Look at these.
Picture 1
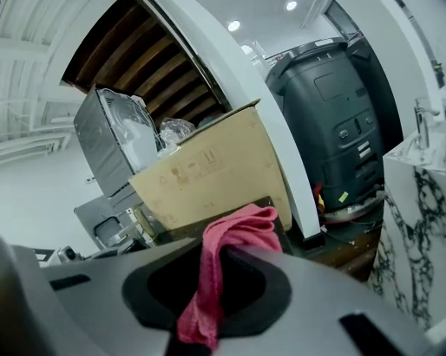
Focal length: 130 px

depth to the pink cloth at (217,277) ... 4 inches.
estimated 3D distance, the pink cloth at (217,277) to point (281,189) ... 15 inches.
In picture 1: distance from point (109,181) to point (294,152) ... 49 inches.
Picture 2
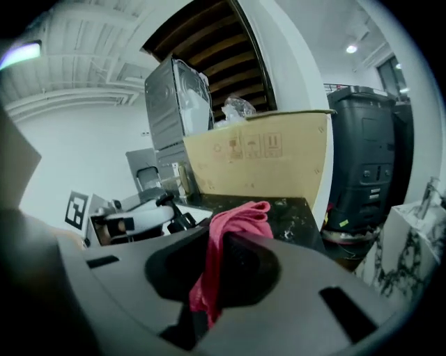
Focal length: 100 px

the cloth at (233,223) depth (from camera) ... 4 inches.
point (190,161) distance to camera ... 19 inches.
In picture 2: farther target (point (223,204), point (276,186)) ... Point (223,204).
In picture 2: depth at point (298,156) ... 10 inches.
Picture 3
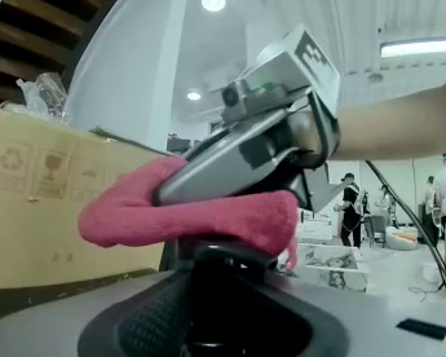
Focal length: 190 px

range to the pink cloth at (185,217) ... 4 inches.
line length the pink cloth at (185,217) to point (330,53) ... 118 inches.
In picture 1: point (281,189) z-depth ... 16 inches.
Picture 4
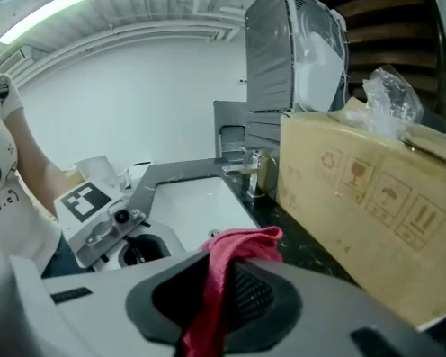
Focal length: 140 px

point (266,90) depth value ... 29 inches.
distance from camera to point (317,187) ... 10 inches.
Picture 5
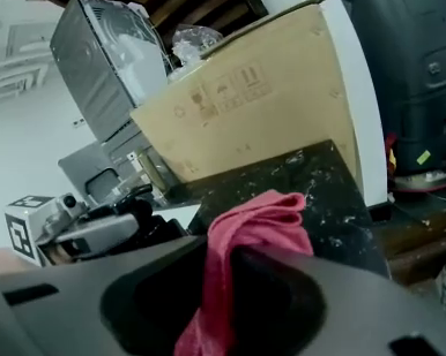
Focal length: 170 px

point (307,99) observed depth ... 12 inches.
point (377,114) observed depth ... 16 inches.
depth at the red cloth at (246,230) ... 4 inches.
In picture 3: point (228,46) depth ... 91 inches.
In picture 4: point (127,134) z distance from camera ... 76 inches.
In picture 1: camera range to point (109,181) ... 32 inches.
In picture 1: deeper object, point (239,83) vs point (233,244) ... Point (239,83).
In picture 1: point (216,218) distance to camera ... 17 inches.
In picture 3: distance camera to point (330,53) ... 84 inches.
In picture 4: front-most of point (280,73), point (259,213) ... Point (259,213).
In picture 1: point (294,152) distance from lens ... 21 inches.
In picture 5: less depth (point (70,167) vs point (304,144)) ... Point (304,144).
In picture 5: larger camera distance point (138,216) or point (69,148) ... Point (69,148).
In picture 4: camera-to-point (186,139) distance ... 88 inches.
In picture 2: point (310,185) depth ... 11 inches.
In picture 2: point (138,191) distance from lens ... 71 inches.
